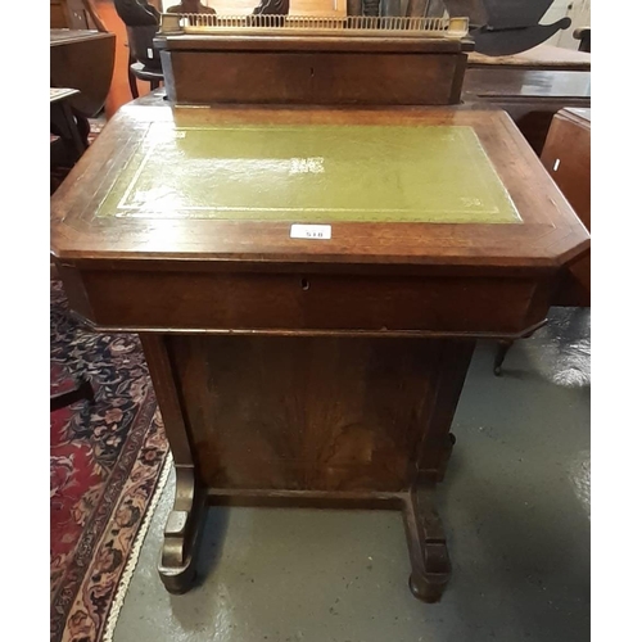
wondering how long the sloped desk lid near <313, 182> is
I need it in centimetres. 52.4
Tell me how far into the scene the carved scroll foot near <182, 534> sits, measured from the camera. I need it in centimetres. 115.7
Can you estimate how long the green leather writing surface near <313, 176> is in centimetres? 40.7
